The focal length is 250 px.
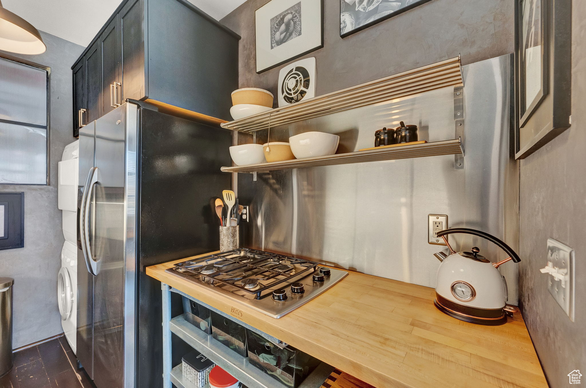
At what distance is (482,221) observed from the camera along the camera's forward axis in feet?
3.15

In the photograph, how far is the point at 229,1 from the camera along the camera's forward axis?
6.12 feet

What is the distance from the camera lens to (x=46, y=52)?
7.56 ft

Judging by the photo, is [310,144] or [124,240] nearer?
[310,144]

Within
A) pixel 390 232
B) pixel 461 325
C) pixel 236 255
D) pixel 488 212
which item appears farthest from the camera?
pixel 236 255

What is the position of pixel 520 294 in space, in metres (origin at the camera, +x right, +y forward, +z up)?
(0.78, 0.85, -0.34)

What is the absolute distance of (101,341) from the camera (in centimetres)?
150

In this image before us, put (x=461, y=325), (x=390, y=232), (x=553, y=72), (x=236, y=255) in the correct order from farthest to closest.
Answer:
(x=236, y=255), (x=390, y=232), (x=461, y=325), (x=553, y=72)

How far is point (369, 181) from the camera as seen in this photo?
1221 mm

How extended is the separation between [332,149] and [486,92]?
622mm

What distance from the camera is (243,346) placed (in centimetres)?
98

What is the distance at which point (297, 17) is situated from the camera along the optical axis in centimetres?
152

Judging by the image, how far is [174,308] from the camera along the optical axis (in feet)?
4.36

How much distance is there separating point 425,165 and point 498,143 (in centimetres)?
25

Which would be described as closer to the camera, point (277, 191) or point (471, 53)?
point (471, 53)

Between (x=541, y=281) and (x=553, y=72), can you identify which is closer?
(x=553, y=72)

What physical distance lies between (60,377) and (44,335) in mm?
760

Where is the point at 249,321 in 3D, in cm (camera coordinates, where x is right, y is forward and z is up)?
(-15, 83, -42)

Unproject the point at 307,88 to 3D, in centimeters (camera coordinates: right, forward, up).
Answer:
(9, 147, 62)

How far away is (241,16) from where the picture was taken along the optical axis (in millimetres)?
1900

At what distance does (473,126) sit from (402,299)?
723 millimetres

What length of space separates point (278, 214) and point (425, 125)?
3.12 ft

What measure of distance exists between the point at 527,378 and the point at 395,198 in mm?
720
